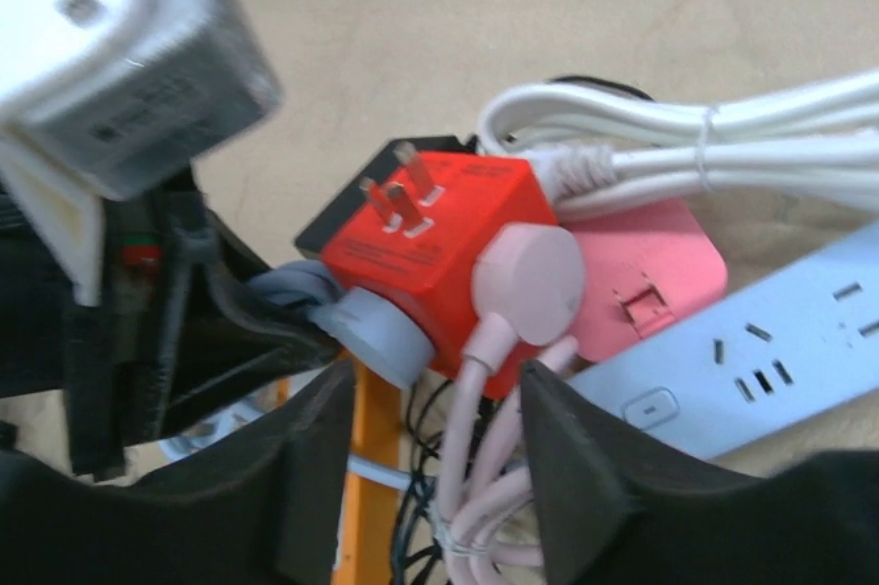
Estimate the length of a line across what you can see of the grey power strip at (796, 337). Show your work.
Physical size ≈ 4.4 cm
Edges: (770, 276), (827, 407)
Size in the image = √((827 − 770)² + (407 − 276)²) = 143 px
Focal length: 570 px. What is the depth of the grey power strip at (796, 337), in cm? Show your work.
Depth = focal length × physical size / size in the image = 570 × 4.4 / 143 = 17.5 cm
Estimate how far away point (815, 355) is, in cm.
17.8
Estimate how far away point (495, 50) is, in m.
0.278
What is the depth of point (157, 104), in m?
0.099
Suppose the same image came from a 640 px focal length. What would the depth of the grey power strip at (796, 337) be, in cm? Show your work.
Depth = focal length × physical size / size in the image = 640 × 4.4 / 143 = 19.7 cm
